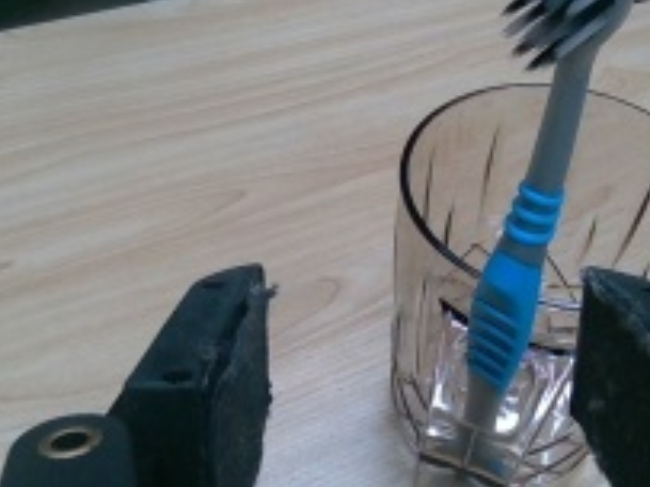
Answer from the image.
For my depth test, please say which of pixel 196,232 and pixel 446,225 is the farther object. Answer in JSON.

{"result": "pixel 196,232"}

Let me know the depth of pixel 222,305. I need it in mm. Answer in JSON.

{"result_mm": 89}

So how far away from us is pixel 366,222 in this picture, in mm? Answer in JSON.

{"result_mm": 295}

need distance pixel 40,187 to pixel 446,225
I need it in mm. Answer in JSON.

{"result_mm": 190}

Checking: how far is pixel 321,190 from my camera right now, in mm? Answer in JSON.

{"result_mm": 308}

